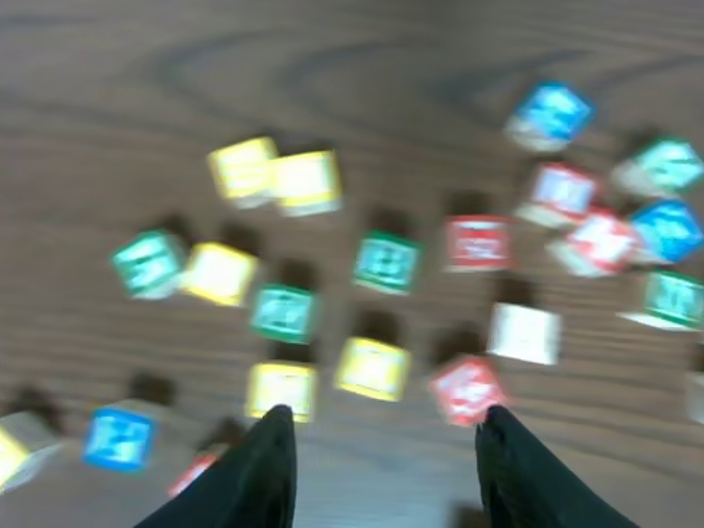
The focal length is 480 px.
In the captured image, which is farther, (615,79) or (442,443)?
(615,79)

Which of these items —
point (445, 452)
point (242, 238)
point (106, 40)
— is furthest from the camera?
point (106, 40)

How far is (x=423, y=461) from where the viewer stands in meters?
0.294

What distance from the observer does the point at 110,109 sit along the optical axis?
1.079 ft

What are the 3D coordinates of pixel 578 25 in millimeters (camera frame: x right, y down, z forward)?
(162, -170, 328)

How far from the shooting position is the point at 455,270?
30.8cm

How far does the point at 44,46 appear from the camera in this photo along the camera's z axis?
33.6 cm

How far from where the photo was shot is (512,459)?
0.230 ft

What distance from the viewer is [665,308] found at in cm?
27.0

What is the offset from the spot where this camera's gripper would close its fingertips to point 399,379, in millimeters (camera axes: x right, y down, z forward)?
(25, 39, 205)

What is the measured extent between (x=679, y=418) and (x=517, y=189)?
0.182m

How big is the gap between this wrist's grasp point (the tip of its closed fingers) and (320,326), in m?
0.213

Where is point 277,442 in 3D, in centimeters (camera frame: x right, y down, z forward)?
(-1.2, 3.0, 8.1)

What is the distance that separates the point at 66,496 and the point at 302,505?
143 mm

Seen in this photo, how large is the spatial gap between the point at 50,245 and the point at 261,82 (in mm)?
174

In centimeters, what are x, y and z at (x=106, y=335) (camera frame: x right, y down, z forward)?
(-15.4, 4.5, 30.9)

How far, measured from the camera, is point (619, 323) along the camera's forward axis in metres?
0.301

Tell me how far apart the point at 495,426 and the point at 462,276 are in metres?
0.231

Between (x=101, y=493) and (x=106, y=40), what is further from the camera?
(x=106, y=40)

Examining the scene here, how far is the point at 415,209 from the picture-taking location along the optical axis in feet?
1.031

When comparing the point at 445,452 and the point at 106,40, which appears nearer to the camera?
the point at 445,452

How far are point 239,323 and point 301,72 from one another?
0.174m

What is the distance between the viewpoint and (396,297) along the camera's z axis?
30.7 cm

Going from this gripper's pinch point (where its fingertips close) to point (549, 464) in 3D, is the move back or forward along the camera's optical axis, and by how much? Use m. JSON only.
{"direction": "back", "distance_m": 0.028}

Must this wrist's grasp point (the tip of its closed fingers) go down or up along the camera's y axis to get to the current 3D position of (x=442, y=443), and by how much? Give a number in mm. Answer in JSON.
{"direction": "down", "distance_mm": 79}

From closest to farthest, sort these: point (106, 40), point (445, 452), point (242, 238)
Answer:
point (445, 452), point (242, 238), point (106, 40)

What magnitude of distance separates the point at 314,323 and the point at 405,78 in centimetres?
17.7
